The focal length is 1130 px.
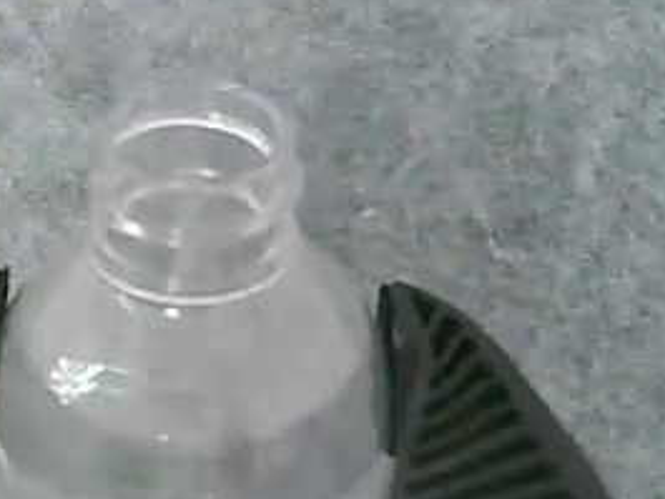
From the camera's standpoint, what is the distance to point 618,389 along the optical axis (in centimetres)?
26.2

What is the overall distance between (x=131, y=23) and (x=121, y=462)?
163 mm

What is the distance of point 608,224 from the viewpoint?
0.893 ft

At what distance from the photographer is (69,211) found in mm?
252

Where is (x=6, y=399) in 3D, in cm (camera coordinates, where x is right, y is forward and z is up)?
(-3.6, 12.3, -1.7)

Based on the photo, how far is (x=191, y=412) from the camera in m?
0.126

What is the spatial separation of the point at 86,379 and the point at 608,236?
0.568 feet

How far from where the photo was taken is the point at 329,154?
0.266 metres

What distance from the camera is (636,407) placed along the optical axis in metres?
0.261

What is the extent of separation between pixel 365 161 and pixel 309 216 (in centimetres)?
1.9

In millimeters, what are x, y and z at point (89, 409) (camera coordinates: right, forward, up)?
(-27, 124, -18)

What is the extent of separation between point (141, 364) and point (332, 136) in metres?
0.148

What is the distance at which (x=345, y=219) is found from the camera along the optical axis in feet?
0.859

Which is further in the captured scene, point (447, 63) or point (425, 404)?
point (447, 63)

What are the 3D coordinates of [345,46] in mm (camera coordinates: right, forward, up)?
(3, 274, 49)

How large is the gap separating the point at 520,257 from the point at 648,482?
2.11 inches

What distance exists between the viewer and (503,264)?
0.870 feet

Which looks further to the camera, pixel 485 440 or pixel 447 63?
pixel 447 63

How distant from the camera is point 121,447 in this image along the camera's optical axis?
0.125 metres

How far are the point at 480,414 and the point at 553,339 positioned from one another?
0.508ft

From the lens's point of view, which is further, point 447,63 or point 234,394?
point 447,63
